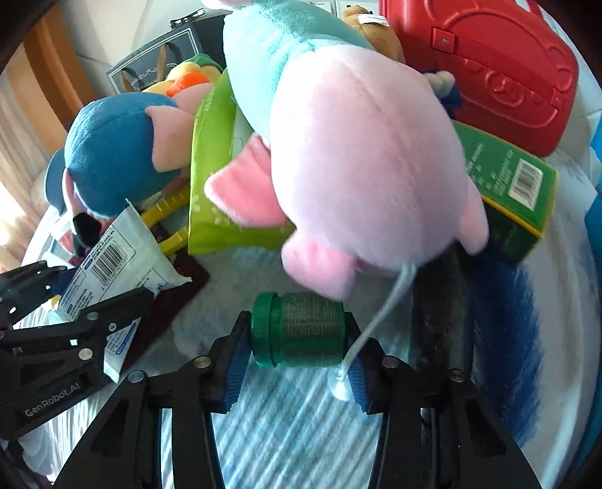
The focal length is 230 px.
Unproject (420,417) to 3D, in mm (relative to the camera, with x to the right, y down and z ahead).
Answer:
(35, 46, 48)

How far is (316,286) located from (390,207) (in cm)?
4.5

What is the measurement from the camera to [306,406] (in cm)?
11.4

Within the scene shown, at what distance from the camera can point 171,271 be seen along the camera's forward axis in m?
0.140

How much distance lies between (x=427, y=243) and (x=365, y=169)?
2.9 centimetres

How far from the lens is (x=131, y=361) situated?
0.442 ft

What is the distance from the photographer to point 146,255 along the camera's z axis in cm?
12.5

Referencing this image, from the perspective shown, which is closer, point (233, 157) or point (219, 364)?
point (219, 364)

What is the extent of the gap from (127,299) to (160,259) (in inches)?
1.36

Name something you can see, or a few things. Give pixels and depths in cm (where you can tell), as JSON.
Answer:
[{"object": "red case", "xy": [489, 68]}, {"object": "white cord", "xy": [376, 320]}, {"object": "teal pig", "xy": [339, 151], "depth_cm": 5.3}, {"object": "green jar", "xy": [297, 329], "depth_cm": 9.7}]

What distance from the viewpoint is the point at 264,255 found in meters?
0.166

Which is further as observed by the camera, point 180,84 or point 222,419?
point 180,84

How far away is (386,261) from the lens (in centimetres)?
6.8

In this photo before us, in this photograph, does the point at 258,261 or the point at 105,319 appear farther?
the point at 258,261

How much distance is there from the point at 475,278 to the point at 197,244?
14.5 cm

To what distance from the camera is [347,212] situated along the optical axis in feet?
0.199

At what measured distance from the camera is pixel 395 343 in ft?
0.402

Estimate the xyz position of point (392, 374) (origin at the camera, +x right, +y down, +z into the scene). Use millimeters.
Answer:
(34, 41, 68)
